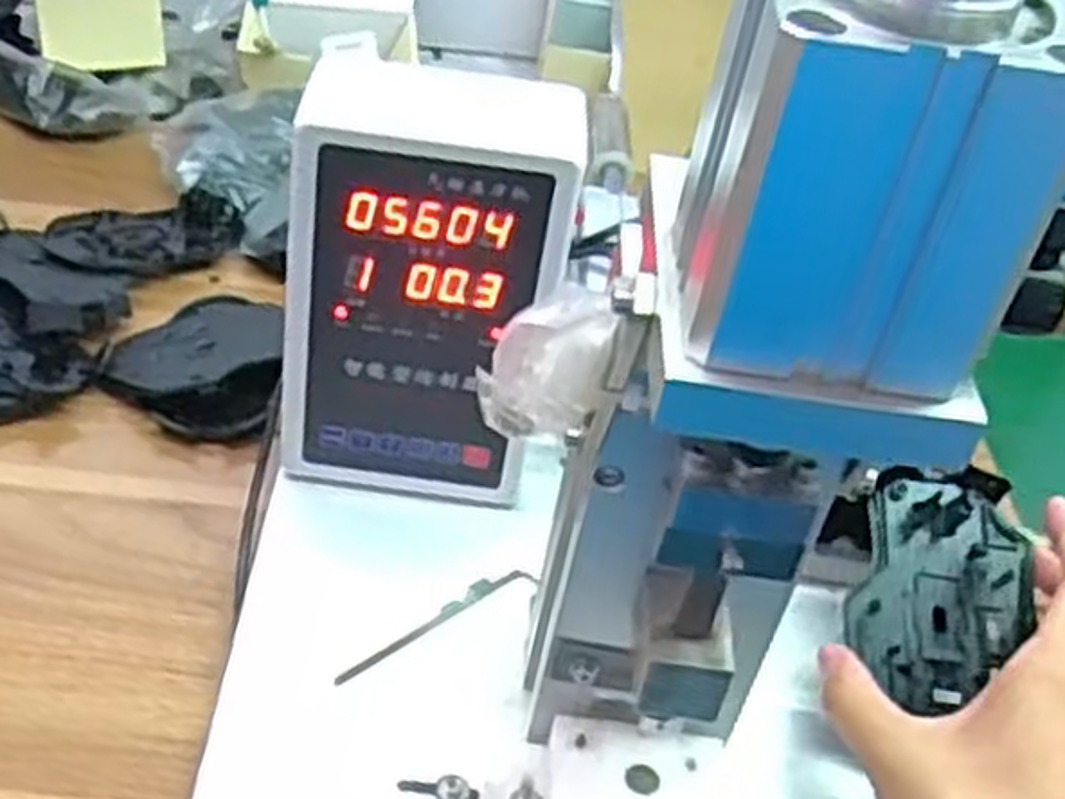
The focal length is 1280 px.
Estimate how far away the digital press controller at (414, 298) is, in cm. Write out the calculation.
Opposite edges: (431, 65), (431, 497)
Physical size ~ 18.2 cm
Size in pixels = 497 - 65 = 432 px
Depth = focal length * physical size / size in pixels = 1280 * 18.2 / 432 = 53.9 cm
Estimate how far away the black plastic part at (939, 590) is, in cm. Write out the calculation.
Opposite edges: (941, 475), (941, 716)
Physical size ~ 9.3 cm
Size in pixels = 716 - 475 = 241 px
Depth = focal length * physical size / size in pixels = 1280 * 9.3 / 241 = 49.4 cm
